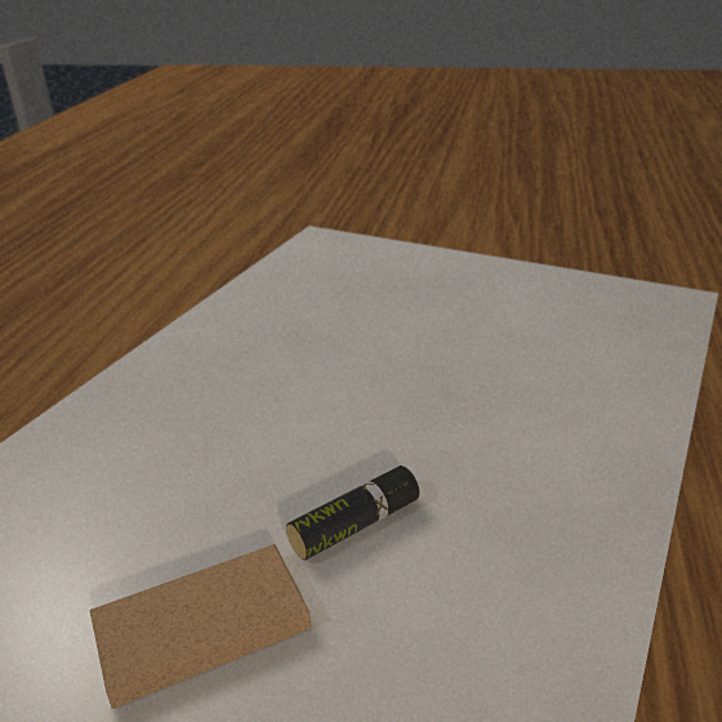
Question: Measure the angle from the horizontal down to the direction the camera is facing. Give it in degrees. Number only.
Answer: 32

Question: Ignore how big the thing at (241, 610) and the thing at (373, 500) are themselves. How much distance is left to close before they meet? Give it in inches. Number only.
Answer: 0.3

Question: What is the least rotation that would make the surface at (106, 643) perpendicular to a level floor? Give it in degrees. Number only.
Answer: 89

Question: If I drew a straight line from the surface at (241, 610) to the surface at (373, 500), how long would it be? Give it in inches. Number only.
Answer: 2.4

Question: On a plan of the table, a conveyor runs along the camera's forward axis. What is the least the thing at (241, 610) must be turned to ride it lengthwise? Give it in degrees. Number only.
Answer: 66

